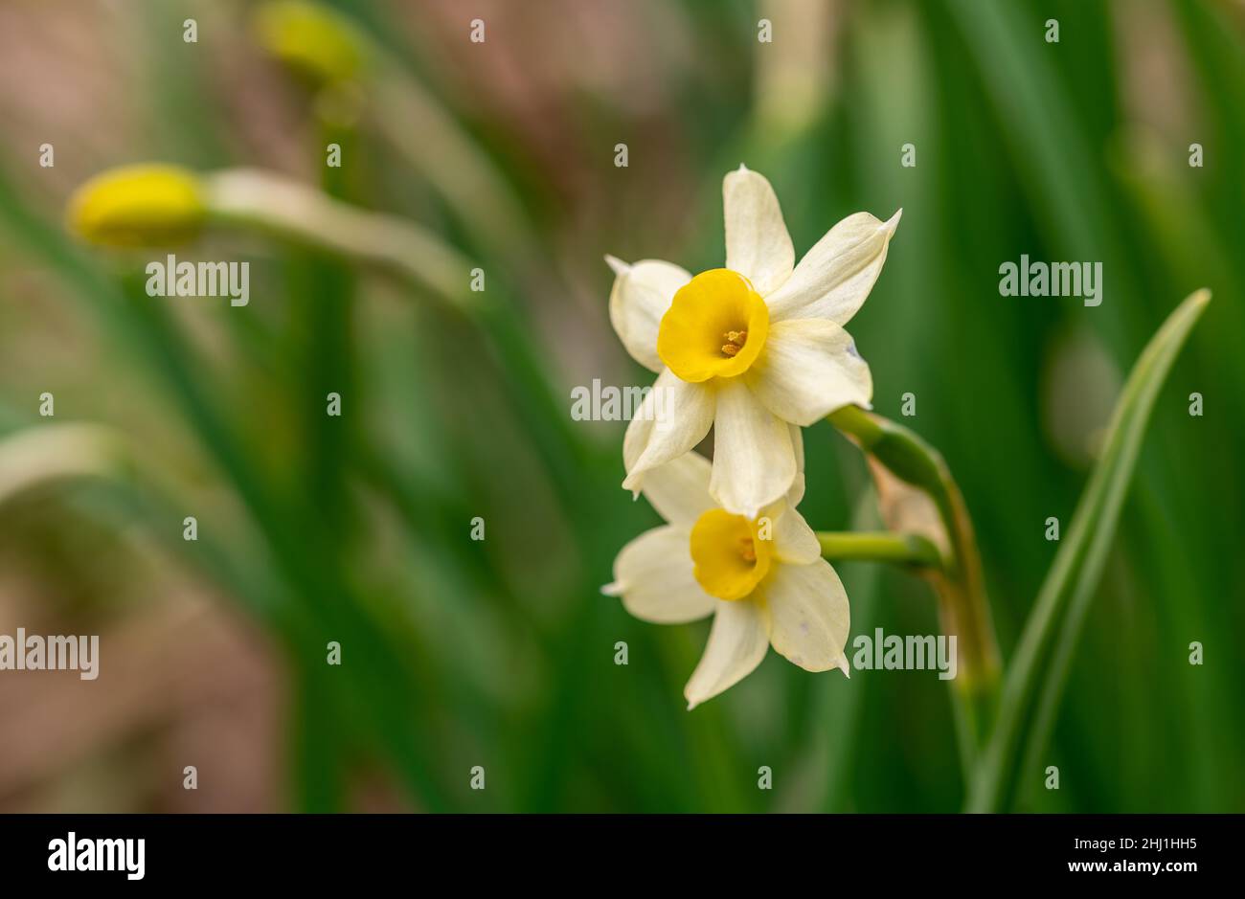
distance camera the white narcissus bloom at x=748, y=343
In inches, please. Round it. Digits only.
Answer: 8
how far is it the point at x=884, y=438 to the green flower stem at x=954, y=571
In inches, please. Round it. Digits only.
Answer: 1
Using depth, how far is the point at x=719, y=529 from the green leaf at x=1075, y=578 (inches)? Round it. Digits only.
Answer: 2
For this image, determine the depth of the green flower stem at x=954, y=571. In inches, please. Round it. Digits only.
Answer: 9
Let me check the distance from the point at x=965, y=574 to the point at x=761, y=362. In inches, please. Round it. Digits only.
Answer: 2
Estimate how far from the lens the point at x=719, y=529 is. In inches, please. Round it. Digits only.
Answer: 9
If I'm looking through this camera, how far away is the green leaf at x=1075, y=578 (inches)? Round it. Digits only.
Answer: 9
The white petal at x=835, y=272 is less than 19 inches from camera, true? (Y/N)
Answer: Y
